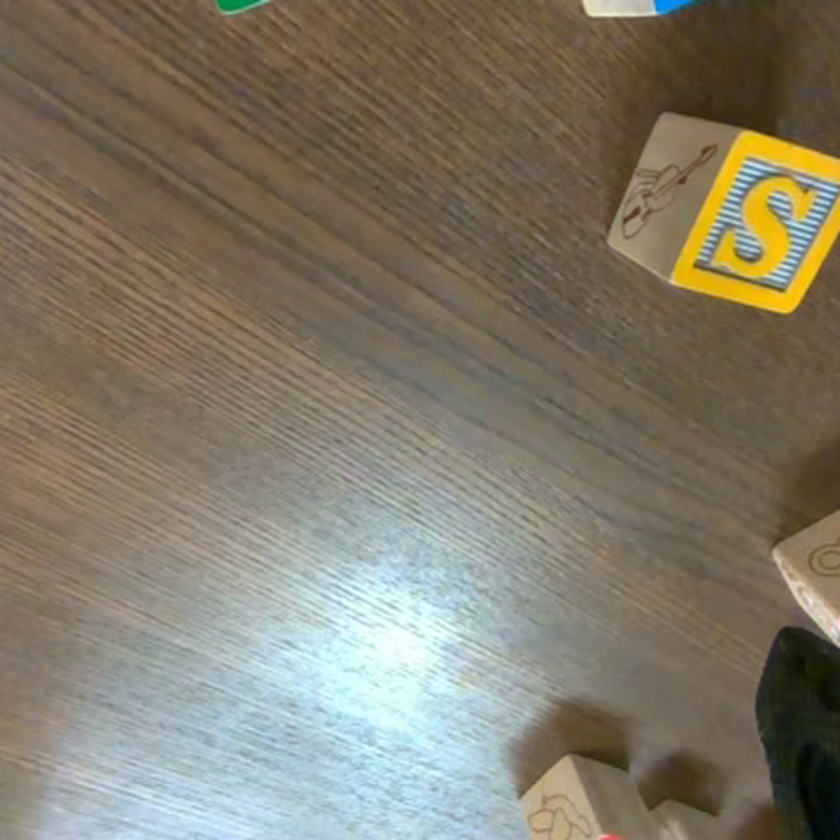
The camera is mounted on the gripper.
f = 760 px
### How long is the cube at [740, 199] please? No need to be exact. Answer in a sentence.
Tip to tip, the cube at [740, 199] measures about 0.04 m.

